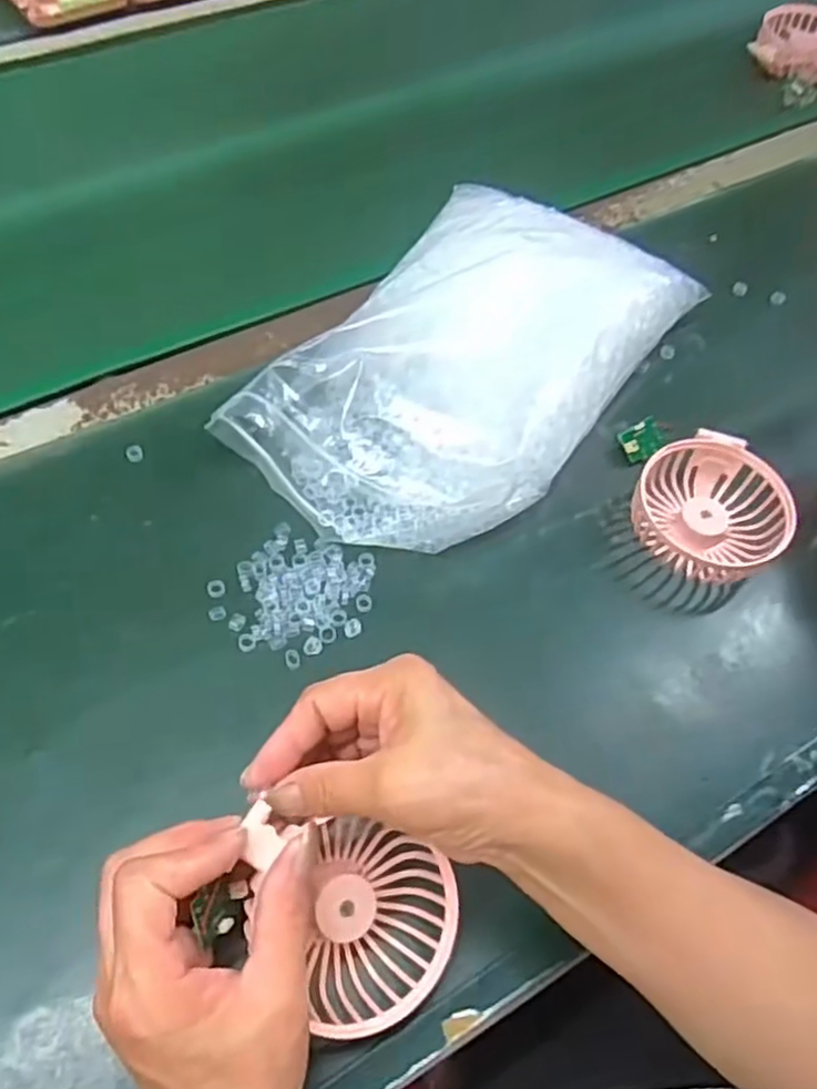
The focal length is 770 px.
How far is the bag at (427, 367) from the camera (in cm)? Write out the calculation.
Endpoints: (307, 520), (616, 235)
Actual size ≈ 26.5 cm
Size in pixels = √((616 - 307)² + (520 - 235)²) = 420 px
Depth = focal length × actual size / size in pixels = 770 × 26.5 / 420 = 48.6 cm
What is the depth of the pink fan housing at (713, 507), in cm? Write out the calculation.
Endpoints: (629, 509), (797, 509)
Actual size ≈ 10.1 cm
Size in pixels = 797 - 629 = 168 px
Depth = focal length × actual size / size in pixels = 770 × 10.1 / 168 = 46.3 cm
